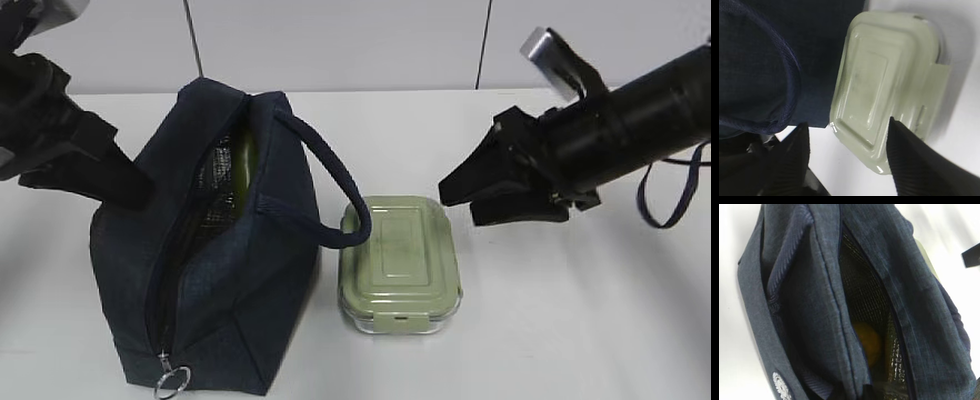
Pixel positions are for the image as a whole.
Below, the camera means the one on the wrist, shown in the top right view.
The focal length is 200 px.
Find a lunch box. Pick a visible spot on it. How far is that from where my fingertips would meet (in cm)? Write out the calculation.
Where the fingertips would meet: pixel (848, 132), depth ≈ 12.1 cm
Lunch box: pixel (882, 81), depth ≈ 17.2 cm
Forward = object depth − fingertip depth = 17.2 − 12.1 = 5.1 cm
Right of the fingertips ≈ 2.9 cm
Down from the fingertips ≈ -3.3 cm
Distance = √(forward² + right² + down²) = √(5.1² + 2.9² + (-3.3)²) = 6.7 cm
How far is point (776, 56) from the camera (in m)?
0.20
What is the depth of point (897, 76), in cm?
16.0
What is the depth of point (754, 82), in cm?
20.1
